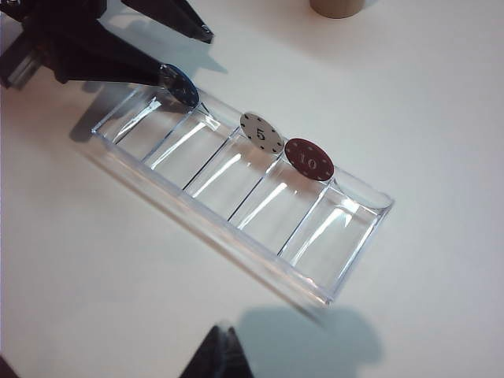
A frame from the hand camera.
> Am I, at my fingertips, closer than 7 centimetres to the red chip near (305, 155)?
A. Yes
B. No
B
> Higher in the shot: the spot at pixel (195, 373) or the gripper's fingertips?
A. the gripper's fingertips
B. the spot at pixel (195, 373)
A
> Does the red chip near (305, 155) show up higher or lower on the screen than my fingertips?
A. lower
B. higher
B
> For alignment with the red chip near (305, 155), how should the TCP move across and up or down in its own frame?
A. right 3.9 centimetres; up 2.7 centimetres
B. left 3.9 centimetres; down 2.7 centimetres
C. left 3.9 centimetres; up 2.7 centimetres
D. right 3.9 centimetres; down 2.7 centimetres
D
